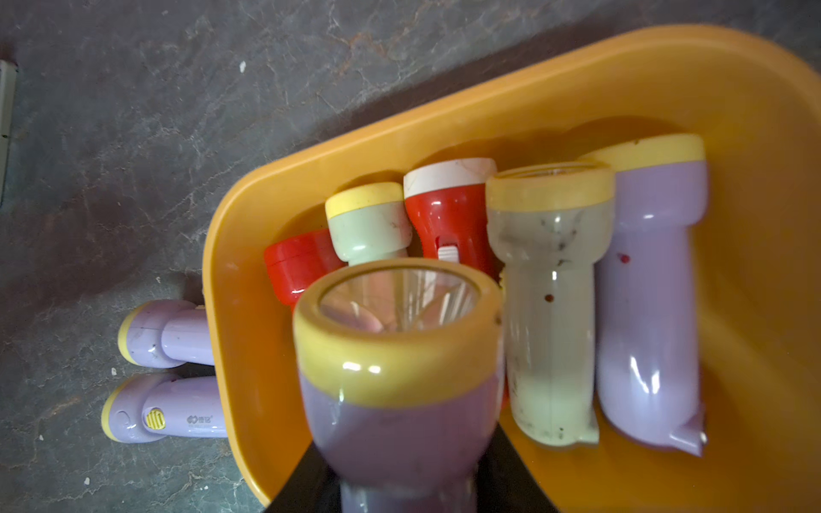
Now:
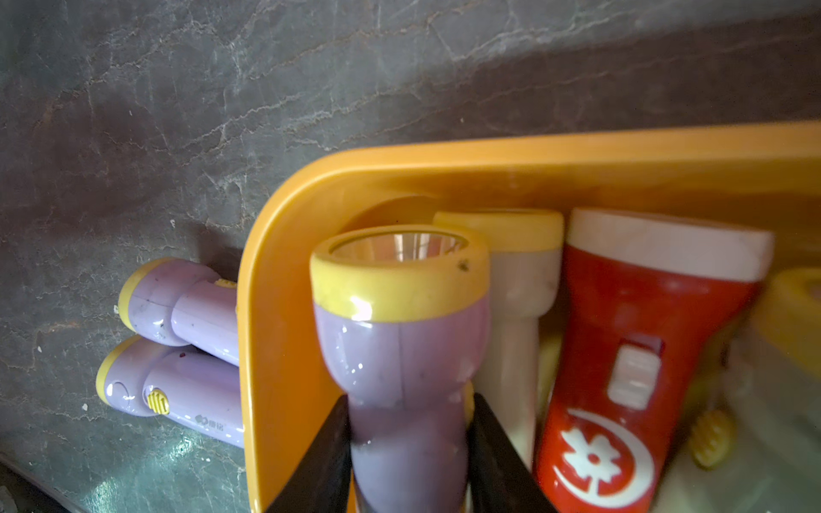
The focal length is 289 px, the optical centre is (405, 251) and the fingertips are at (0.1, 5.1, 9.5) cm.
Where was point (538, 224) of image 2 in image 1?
[375, 189]
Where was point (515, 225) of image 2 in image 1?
[362, 192]
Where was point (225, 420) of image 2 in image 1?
[211, 412]
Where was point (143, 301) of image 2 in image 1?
[137, 329]
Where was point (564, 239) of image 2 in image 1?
[402, 195]
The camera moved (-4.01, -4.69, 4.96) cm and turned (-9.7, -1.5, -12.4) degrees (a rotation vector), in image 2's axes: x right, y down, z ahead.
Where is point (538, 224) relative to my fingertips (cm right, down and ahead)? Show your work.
Same point in image 1: (375, 189)
Lens distortion: small
With the camera's turn undone = (375, 189) rotated by (9.7, 1.5, 12.4) degrees = (401, 131)
Parallax in x = 401 - 538 = -137 px
Pixels from centre = 401 - 405 = -4 px
Depth = (focal length * move right - pixels from centre * move ahead) / parallax = (289 * (-4.01) - (-4) * 4.96) / (-137) = (-1158.89 - (-19.84)) / (-137) = -1139.05 / (-137) = 8.3 cm
Right of the camera = (x - centre x) * depth / focal length = (538 - 405) * 8.3 / 289 = 3.8 cm
Down from the camera = (y - centre y) * depth / focal length = (224 - 251) * 8.3 / 289 = -0.8 cm
From the fingertips = (right, down, depth) - fingertips = (3.8, -0.8, 8.3) - (0.1, 5.1, 9.5) = (3.7, -5.9, -1.2) cm
Between the fingers? no
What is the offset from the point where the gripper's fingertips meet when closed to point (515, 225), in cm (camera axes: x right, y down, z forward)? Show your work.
Same point in image 1: (362, 192)
Lens distortion: small
With the camera's turn undone = (362, 192) rotated by (9.7, 1.5, 12.4) degrees = (387, 132)
Parallax in x = 387 - 515 = -128 px
Pixels from centre = 387 - 405 = -18 px
Depth = (focal length * move right - pixels from centre * move ahead) / parallax = (289 * (-4.01) - (-18) * 4.96) / (-128) = (-1158.89 - (-89.28)) / (-128) = -1069.61 / (-128) = 8.4 cm
Right of the camera = (x - centre x) * depth / focal length = (515 - 405) * 8.4 / 289 = 3.2 cm
Down from the camera = (y - centre y) * depth / focal length = (225 - 251) * 8.4 / 289 = -0.8 cm
From the fingertips = (right, down, depth) - fingertips = (3.2, -0.8, 8.4) - (0.1, 5.1, 9.5) = (3.1, -5.9, -1.1) cm
Between the fingers? no
